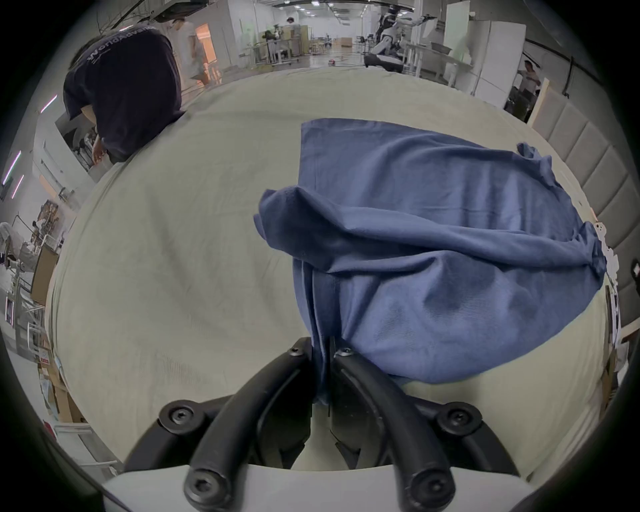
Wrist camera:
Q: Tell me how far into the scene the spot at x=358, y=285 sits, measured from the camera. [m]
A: About 0.121 meters from the camera.
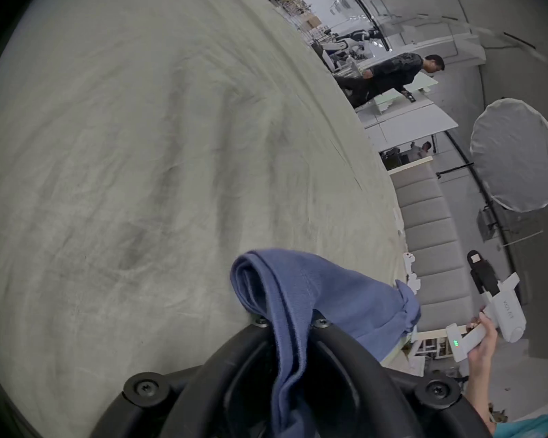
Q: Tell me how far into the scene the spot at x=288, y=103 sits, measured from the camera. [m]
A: About 0.260 meters from the camera.
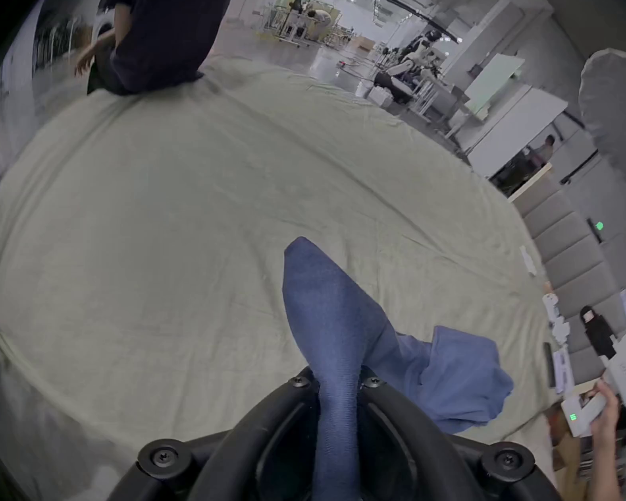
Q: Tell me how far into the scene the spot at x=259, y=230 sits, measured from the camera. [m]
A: About 0.295 meters from the camera.
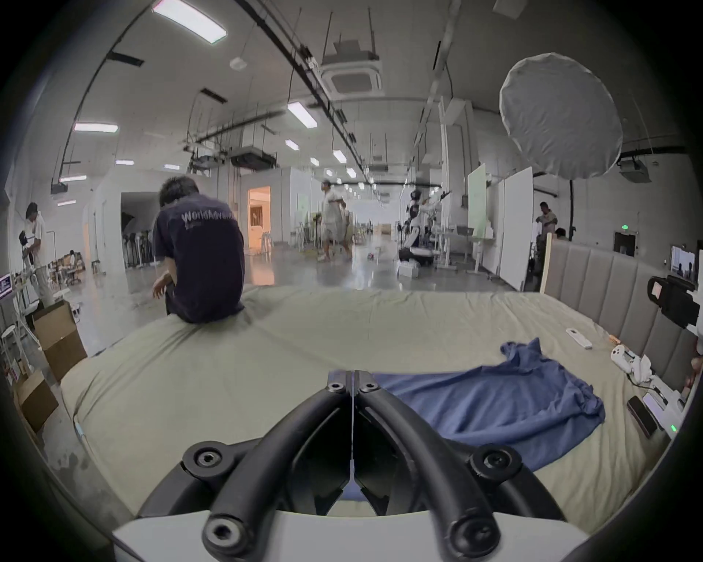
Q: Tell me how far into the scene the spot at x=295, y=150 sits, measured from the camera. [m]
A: About 6.551 meters from the camera.
